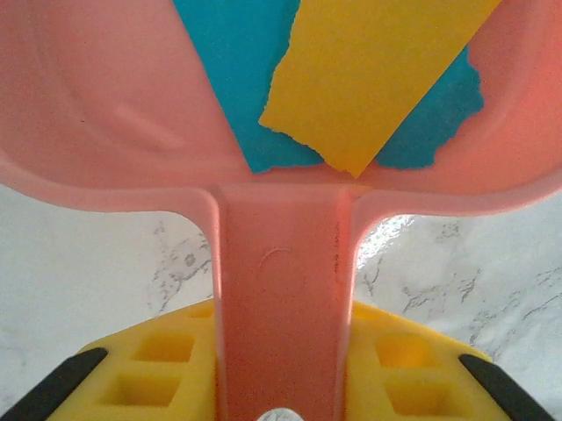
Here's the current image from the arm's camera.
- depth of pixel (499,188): 64 mm.
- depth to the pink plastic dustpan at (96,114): 85 mm.
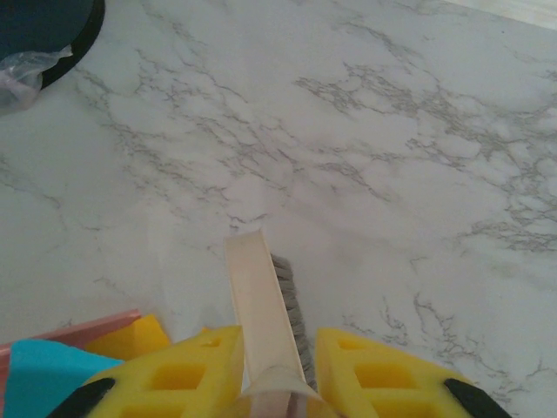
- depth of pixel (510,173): 295 mm.
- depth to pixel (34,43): 276 mm.
